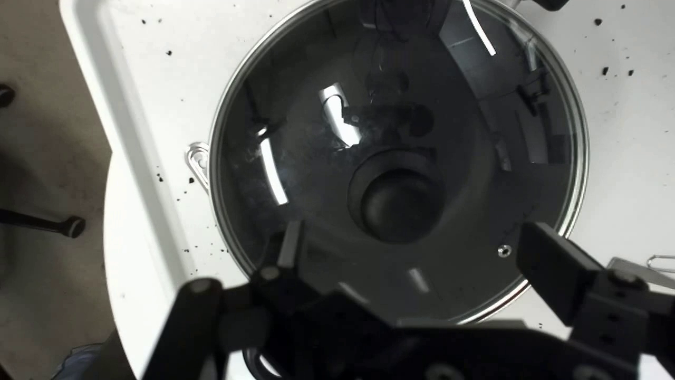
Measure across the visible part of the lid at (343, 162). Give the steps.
Actual size ≈ 25.3 cm
Opposite edges: (210, 162), (586, 162)
Size in pixels = 586 - 210 = 376 px
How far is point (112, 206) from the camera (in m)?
0.412
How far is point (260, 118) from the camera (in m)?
0.326
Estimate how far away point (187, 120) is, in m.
0.373
